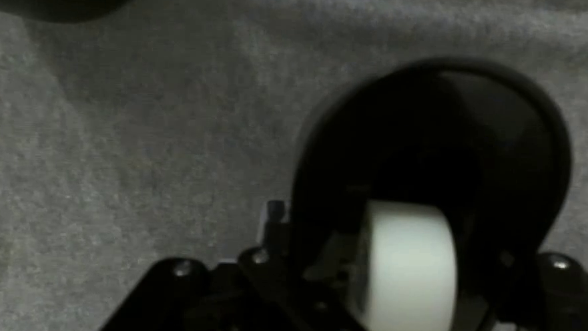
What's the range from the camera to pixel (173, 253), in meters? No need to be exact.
0.25 meters
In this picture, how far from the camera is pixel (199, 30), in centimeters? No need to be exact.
23 centimeters
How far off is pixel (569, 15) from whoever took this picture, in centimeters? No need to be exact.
23 centimeters
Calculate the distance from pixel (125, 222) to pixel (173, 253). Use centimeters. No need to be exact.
3 centimeters
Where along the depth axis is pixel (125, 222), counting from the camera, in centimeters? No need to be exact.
25 centimeters
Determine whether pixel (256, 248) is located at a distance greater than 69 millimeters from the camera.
Yes
